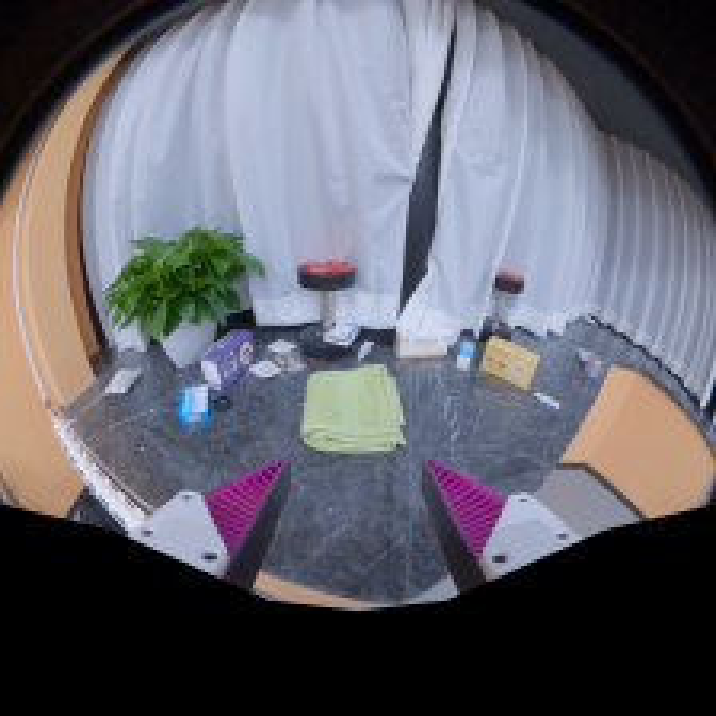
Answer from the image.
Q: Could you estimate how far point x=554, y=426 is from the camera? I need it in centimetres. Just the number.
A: 59.2
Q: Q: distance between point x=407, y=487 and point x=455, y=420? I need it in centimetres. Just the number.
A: 22.8
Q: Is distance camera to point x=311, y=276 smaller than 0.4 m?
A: No
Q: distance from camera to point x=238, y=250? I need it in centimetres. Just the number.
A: 68.6
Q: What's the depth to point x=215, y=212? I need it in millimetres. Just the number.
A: 677
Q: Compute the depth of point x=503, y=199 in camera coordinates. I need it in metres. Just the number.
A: 0.666
